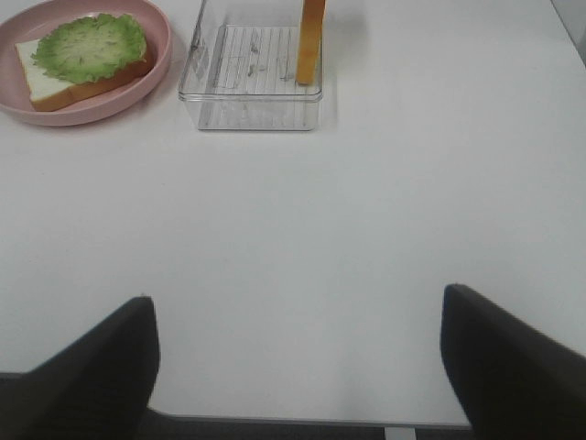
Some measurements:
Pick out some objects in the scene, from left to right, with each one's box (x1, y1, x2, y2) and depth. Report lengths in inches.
1. pink plate: [0, 0, 172, 126]; 21.0 in
2. bread slice: [16, 39, 155, 112]; 17.9 in
3. clear plastic basket: [179, 0, 322, 131]; 19.7 in

